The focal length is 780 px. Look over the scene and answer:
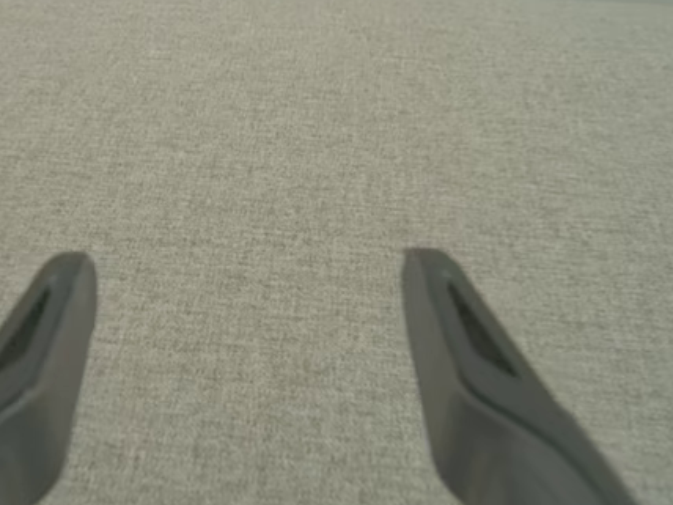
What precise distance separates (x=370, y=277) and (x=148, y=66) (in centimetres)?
12.4

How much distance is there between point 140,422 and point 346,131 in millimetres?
120

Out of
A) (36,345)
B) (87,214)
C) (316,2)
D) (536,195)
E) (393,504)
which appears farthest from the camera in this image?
(316,2)

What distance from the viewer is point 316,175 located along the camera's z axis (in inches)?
9.13

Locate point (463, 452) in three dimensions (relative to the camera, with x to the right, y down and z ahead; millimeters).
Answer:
(13, 22, 88)

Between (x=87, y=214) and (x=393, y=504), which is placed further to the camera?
(x=87, y=214)

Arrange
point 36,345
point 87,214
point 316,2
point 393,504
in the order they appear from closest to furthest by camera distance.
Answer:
1. point 36,345
2. point 393,504
3. point 87,214
4. point 316,2

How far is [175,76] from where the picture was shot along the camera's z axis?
26.8 centimetres

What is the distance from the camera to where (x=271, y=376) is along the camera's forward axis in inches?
7.09

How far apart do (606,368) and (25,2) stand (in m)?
0.263

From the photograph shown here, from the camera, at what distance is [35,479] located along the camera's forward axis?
0.080 meters

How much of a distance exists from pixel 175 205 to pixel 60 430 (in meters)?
0.137

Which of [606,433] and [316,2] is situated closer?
[606,433]

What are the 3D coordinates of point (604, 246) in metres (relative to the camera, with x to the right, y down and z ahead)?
(0.071, -0.002, 0.221)

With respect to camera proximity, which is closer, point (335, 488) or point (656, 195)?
point (335, 488)

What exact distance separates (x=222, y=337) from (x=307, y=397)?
1.00 inches

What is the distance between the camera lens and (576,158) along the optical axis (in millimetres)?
250

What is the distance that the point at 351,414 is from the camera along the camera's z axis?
0.575 feet

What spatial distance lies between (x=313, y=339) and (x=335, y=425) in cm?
2.3

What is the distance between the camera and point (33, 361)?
3.25 inches

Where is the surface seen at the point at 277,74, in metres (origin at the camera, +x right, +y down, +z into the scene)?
(-0.021, -0.063, 0.274)

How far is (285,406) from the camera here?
0.574 feet

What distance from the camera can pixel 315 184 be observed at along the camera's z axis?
9.00 inches
